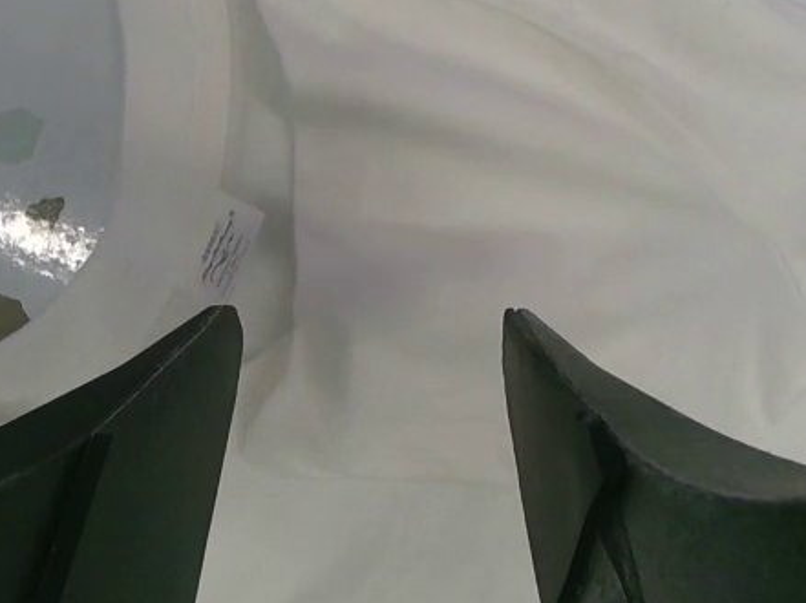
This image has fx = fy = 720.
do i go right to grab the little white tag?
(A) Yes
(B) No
(B) No
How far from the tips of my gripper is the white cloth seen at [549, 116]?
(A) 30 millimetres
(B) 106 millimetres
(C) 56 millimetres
(B) 106 millimetres
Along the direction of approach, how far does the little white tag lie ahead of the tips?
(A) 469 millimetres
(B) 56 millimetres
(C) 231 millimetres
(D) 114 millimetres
(B) 56 millimetres
